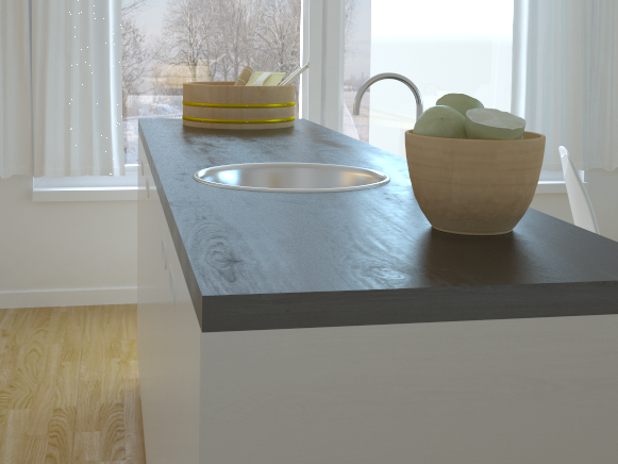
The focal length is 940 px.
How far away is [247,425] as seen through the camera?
3.47 feet

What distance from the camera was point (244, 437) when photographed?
106 centimetres

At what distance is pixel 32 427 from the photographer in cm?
308

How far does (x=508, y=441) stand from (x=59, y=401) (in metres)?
2.44

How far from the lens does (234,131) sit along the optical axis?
2.89m

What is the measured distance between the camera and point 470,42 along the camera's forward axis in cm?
468

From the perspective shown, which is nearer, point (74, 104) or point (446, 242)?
point (446, 242)

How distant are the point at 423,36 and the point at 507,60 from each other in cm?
47

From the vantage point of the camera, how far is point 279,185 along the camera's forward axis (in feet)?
6.89

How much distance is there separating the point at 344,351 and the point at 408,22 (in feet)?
12.3

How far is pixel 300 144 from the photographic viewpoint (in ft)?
8.37

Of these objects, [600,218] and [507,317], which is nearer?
[507,317]

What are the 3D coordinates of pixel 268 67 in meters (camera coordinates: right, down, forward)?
(-0.20, -0.79, 4.50)

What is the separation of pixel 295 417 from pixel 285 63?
3.59 metres

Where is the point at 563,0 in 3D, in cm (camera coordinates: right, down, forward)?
(125, -113, 455)

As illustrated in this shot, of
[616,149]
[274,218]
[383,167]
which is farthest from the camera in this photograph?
[616,149]

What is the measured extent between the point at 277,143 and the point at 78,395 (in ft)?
4.35

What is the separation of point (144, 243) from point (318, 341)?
176 centimetres

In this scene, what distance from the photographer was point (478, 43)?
4692 mm

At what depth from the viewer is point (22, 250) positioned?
4341 millimetres

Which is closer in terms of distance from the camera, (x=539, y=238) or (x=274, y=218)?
(x=539, y=238)

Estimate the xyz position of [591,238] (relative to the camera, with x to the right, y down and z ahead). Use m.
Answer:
(0.40, 0.01, 1.35)

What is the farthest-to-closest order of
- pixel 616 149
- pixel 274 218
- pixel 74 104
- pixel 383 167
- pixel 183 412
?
pixel 616 149, pixel 74 104, pixel 383 167, pixel 274 218, pixel 183 412
